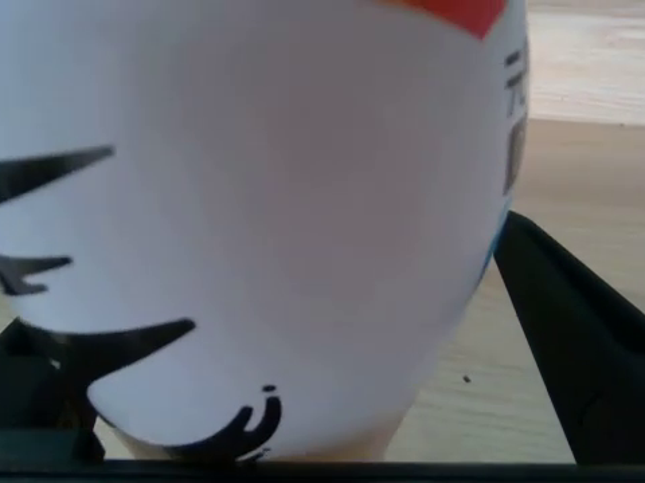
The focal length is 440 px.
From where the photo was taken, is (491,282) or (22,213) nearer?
(22,213)

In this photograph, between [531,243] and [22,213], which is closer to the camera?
[22,213]

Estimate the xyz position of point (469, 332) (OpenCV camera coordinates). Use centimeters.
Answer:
(7.2, 4.5, 22.4)

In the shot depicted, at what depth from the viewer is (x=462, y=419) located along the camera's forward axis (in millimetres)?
190

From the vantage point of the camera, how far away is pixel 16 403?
0.064 meters

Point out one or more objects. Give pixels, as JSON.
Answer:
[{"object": "bottle", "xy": [222, 215]}]

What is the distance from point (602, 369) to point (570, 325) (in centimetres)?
1.1

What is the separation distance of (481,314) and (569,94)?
0.257 m

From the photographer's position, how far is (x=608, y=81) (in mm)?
377

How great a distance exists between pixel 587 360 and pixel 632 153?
0.345m

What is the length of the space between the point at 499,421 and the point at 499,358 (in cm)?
3.2

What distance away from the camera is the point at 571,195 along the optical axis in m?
0.316

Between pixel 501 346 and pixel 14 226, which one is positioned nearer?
pixel 14 226

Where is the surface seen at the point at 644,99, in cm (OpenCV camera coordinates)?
(26.4, -11.7, 38.4)

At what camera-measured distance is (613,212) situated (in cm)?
30.3

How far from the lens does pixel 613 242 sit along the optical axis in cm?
28.1

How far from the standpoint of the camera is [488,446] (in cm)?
18.2

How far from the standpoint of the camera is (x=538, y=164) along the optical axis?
34.6cm
